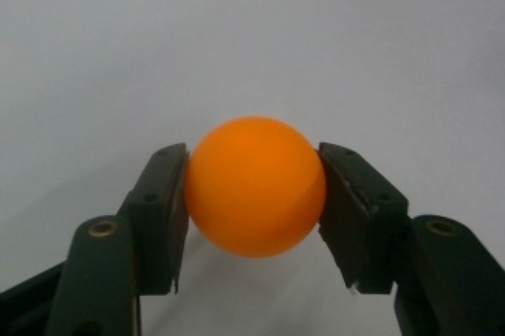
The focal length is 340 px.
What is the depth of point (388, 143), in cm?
18.3
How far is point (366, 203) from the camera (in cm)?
6.6
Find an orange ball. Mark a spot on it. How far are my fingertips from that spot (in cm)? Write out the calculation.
Where the fingertips would meet: pixel (248, 172), depth ≈ 11.4 cm
Orange ball: pixel (254, 174), depth ≈ 7.2 cm
Forward = object depth − fingertip depth = 7.2 − 11.4 = -4.2 cm
Right of the fingertips ≈ -0.2 cm
Down from the fingertips ≈ -0.2 cm
Total distance = √(forward² + right² + down²) = √((-4.2)² + (-0.2)² + (-0.2)²) = 4.2 cm
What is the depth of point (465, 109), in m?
0.208
